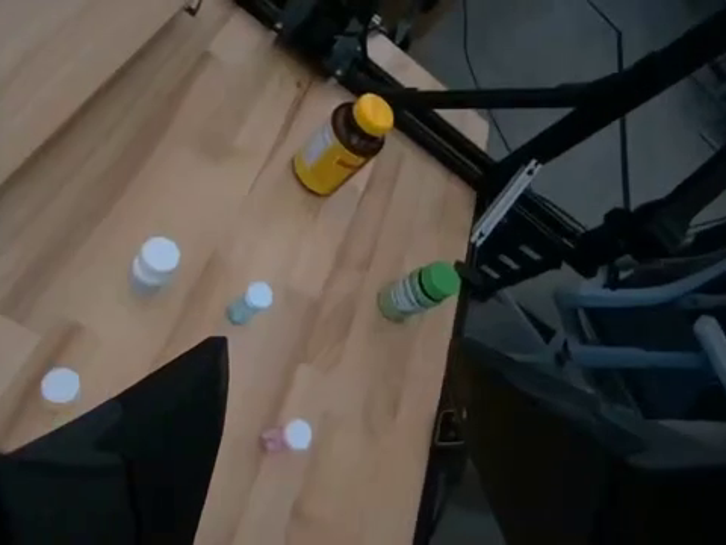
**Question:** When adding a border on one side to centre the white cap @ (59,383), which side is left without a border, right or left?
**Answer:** Right.

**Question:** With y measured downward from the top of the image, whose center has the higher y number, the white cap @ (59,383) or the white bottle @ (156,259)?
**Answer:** The white cap.

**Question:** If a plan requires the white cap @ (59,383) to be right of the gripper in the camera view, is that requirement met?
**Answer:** No.

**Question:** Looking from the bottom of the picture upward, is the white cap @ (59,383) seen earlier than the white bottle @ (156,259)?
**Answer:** Yes.

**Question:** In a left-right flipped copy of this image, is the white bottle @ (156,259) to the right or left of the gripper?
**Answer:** Right.

